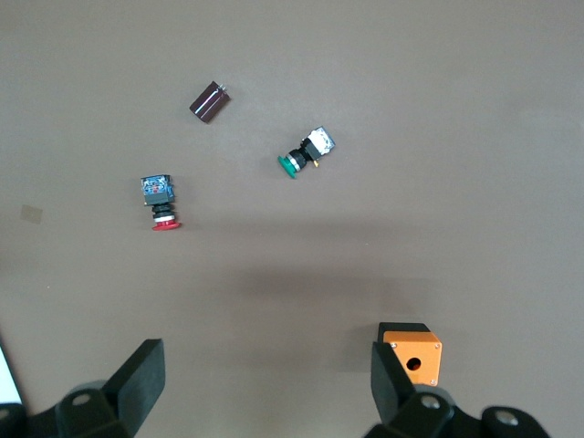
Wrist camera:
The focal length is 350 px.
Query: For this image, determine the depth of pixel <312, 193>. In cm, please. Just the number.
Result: 53.0
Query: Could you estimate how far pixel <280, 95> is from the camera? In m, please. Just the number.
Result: 0.505
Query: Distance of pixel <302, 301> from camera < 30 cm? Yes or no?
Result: no
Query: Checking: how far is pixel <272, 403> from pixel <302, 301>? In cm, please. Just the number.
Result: 18.8
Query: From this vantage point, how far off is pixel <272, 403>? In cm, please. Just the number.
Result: 58.9
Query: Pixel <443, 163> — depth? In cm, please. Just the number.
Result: 52.6
